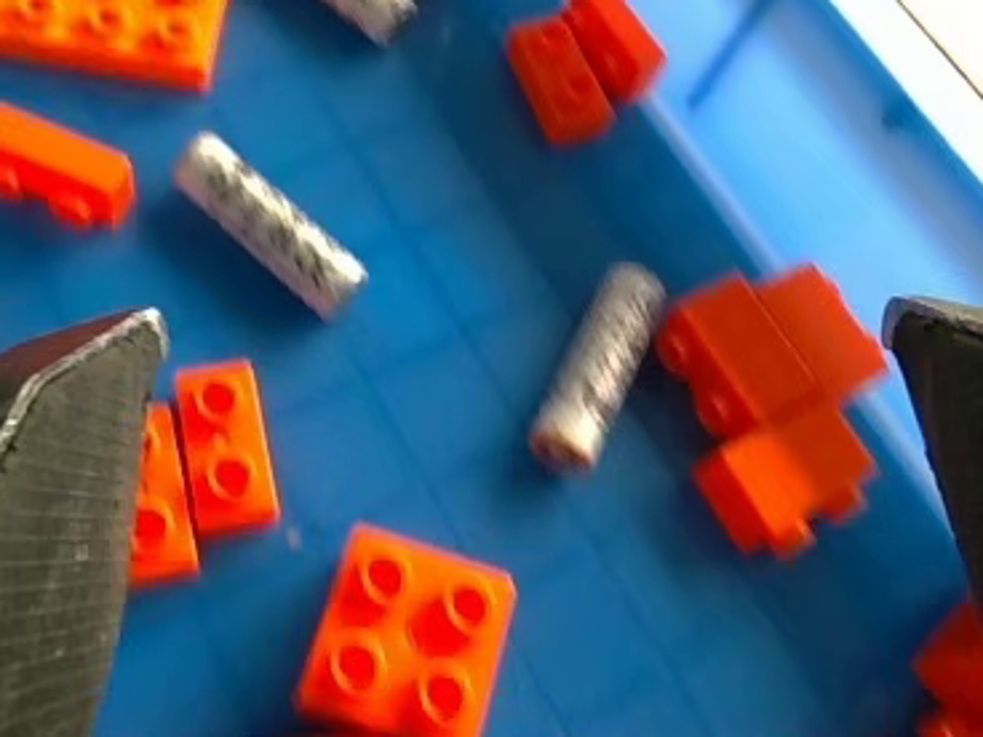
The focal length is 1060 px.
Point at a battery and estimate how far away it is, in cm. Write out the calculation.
Position in the image: (260, 220)
Edges: (185, 150), (348, 296)
Span in pixels = √((348 − 185)² + (296 − 150)²) = 219 px
True span ≈ 4.3 cm
Distance from the camera = focal length × true span ÷ span in pixels = 1060 × 4.3 ÷ 219 = 20.8 cm
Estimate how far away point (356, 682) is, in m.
0.17
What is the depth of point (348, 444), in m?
0.20
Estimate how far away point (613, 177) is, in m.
0.24
